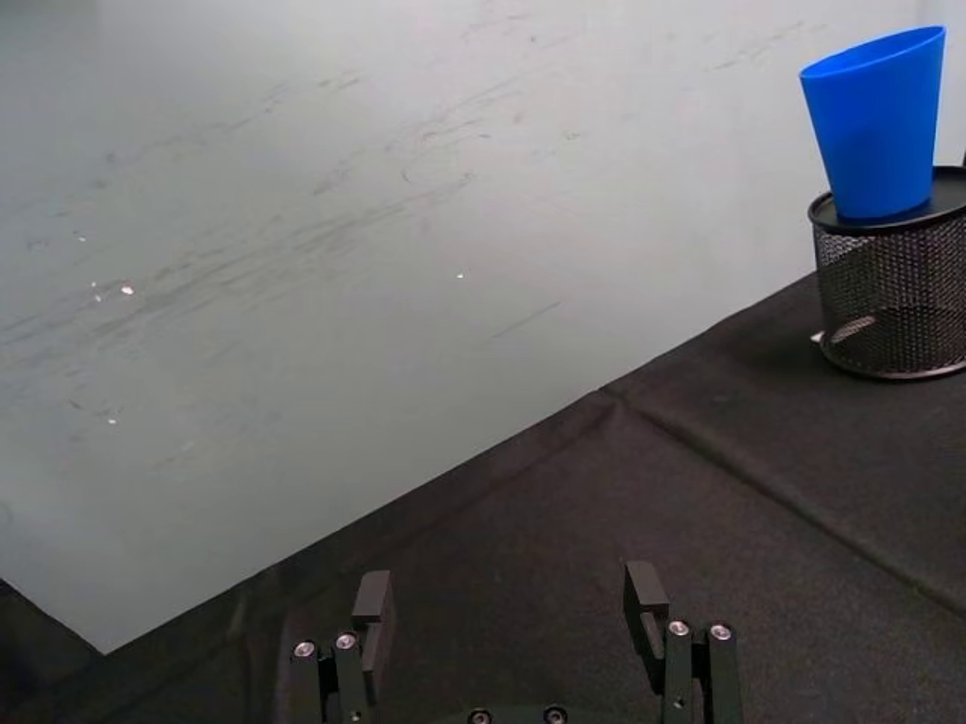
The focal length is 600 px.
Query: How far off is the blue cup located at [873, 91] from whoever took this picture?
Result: 28.6 cm
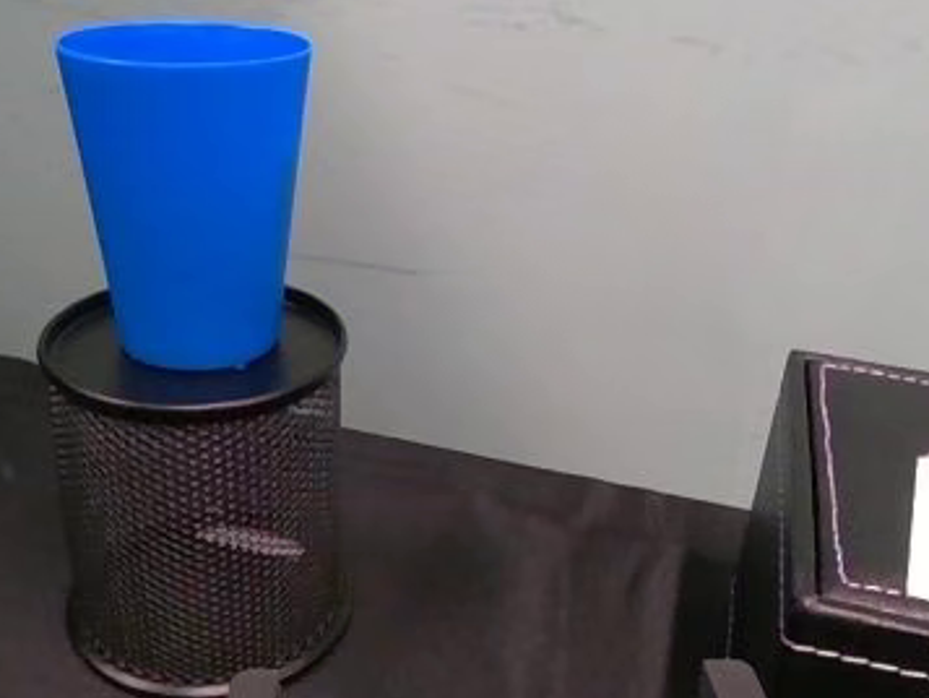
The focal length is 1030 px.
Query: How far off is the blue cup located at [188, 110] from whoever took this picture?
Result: 23.2 cm
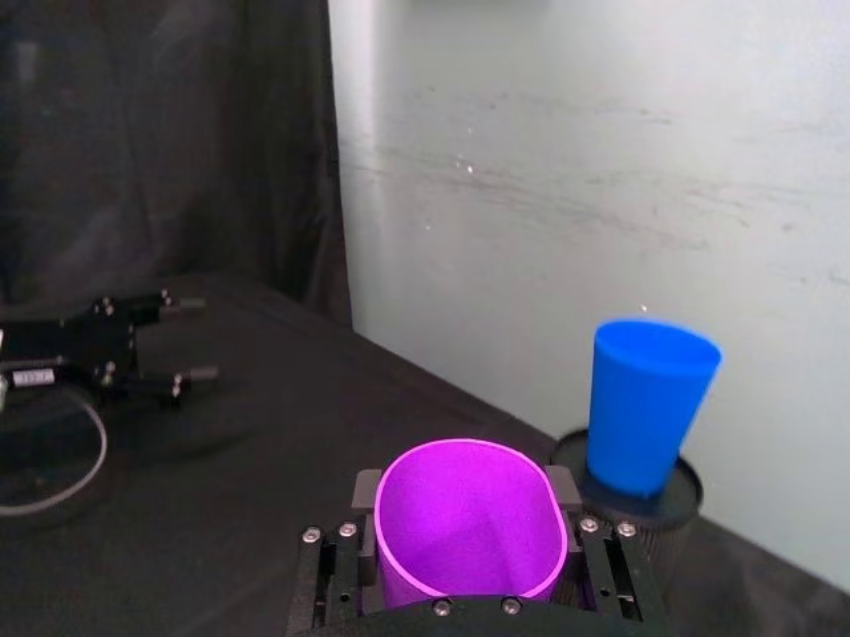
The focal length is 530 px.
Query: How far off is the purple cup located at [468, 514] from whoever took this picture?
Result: 16.9 cm
